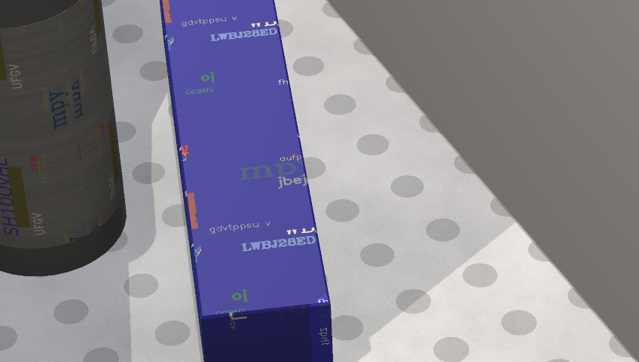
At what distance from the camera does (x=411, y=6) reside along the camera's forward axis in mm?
1619

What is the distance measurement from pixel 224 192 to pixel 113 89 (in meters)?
0.13

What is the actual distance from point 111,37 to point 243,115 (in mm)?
126

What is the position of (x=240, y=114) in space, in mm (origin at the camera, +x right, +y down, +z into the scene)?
(-31, -26, 930)

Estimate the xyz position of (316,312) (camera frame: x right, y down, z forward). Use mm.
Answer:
(-1, 47, 853)

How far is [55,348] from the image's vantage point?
89.3 cm

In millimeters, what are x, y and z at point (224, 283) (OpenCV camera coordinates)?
(-34, 37, 859)

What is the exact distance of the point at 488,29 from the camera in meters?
1.52

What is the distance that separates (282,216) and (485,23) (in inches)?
25.74

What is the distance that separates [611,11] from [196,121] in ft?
1.58

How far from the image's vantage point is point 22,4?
2.744 ft

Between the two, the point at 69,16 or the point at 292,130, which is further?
the point at 292,130

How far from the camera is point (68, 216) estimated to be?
90.6 centimetres

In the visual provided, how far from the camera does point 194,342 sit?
0.89 metres

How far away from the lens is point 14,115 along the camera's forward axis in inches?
34.17

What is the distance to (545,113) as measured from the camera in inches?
58.30

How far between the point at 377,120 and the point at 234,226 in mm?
125

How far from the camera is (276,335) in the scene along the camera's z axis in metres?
0.86

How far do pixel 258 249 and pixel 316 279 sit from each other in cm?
2.7

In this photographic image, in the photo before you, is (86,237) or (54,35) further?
(86,237)

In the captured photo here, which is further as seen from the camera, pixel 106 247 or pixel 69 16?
pixel 106 247
